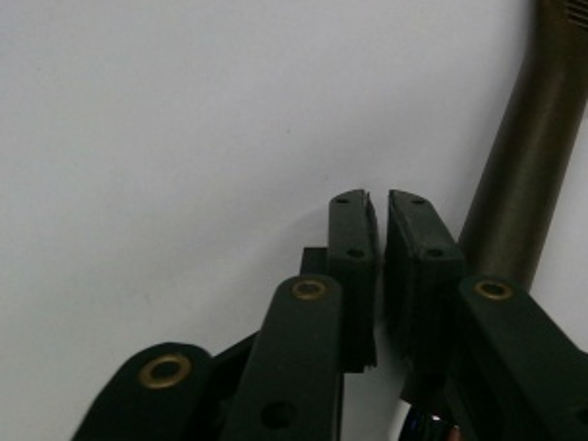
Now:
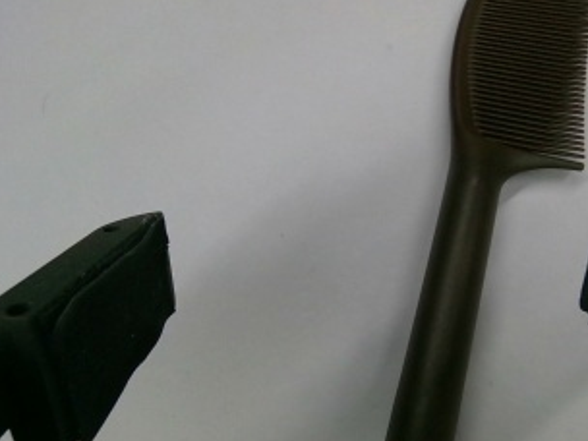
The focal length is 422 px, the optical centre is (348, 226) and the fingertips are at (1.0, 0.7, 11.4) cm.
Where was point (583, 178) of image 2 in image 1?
out of view
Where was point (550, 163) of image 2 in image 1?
out of view
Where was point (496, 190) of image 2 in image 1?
[583, 94]
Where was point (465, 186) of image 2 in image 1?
[548, 79]
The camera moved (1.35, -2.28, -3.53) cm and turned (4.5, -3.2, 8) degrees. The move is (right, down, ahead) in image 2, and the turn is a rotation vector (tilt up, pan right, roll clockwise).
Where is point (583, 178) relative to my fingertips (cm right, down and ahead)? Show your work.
Same point in image 1: out of view, so can't triangulate
Estimated depth ≈ 15.1 cm
Right of the camera = (x − centre x) × depth / focal length = (583 − 348) × 15.1 / 422 = 8.4 cm
Down from the camera = (y − centre y) × depth / focal length = (178 − 226) × 15.1 / 422 = -1.7 cm
Offset = (right, down, depth) − fingertips = (8.4, -1.7, 15.1) − (1.0, 0.7, 11.4) = (7.4, -2.4, 3.7) cm
If I closed now, would that point be between the fingertips? no
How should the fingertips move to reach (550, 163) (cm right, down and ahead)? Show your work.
Same point in image 1: out of view, so can't triangulate
Estimated depth ≈ 15.0 cm
Right of the camera = (x − centre x) × depth / focal length = (550 − 348) × 15.0 / 422 = 7.2 cm
Down from the camera = (y − centre y) × depth / focal length = (163 − 226) × 15.0 / 422 = -2.2 cm
Offset = (right, down, depth) − fingertips = (7.2, -2.2, 15.0) − (1.0, 0.7, 11.4) = (6.2, -2.9, 3.6) cm
If I closed now, would that point be between the fingertips? no
